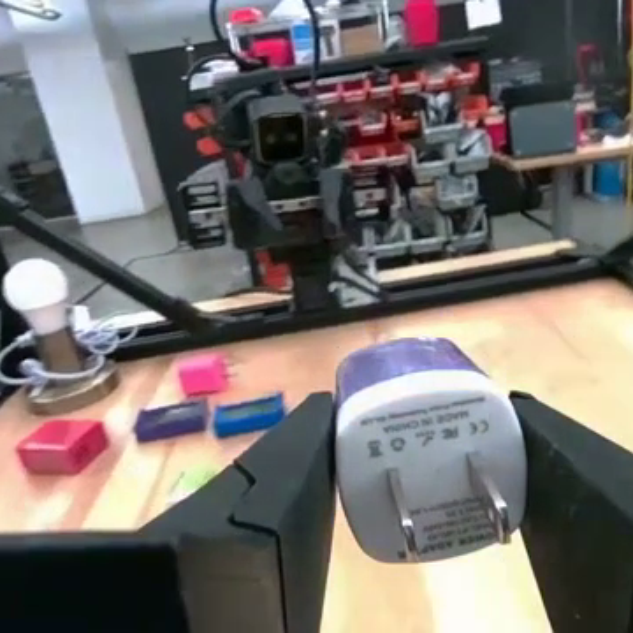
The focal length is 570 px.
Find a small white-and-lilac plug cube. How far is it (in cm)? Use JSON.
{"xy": [424, 447], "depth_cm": 8.7}
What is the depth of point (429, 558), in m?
0.09
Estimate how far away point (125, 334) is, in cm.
71.0
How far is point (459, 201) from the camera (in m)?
2.25
